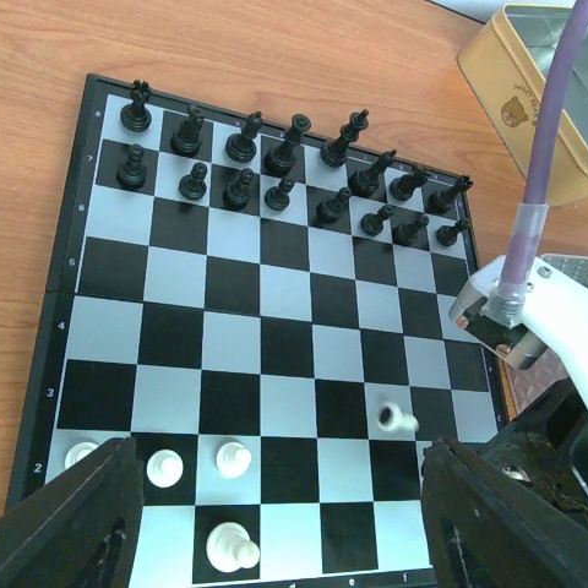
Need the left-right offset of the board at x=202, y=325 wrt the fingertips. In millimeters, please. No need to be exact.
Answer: 42mm to the left.
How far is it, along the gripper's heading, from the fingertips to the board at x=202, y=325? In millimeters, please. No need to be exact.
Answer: Roughly 149mm.
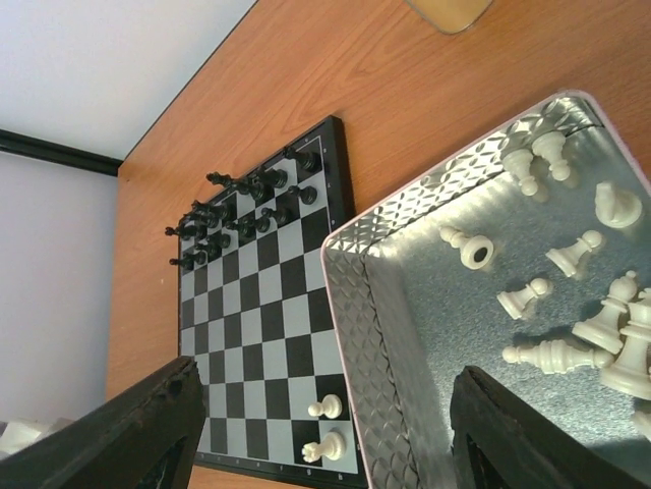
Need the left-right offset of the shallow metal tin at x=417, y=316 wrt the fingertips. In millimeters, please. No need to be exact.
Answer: 57mm to the right.
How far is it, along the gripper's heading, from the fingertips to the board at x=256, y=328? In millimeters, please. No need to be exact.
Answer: Roughly 212mm.
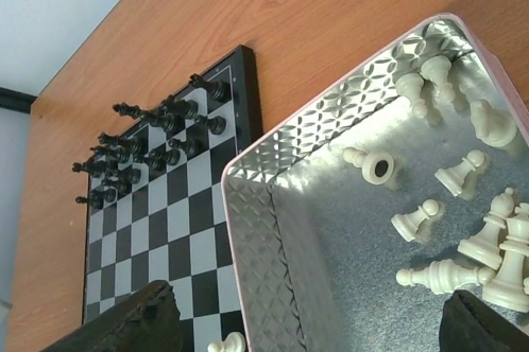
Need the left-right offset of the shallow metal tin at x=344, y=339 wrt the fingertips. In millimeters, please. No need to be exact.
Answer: 19mm to the right.
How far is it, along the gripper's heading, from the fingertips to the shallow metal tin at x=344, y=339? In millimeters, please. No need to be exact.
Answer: Roughly 95mm.
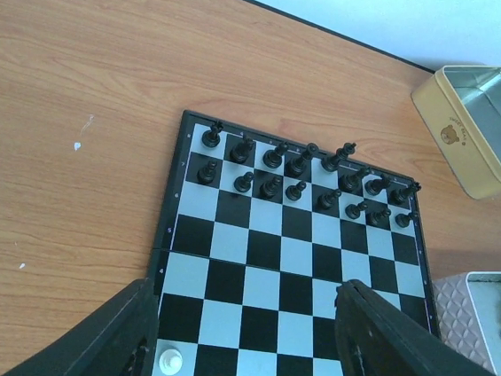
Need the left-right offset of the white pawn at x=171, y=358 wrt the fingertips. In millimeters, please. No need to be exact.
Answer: 52mm to the left.
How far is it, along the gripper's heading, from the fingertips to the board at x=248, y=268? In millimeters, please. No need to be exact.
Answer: Roughly 160mm.
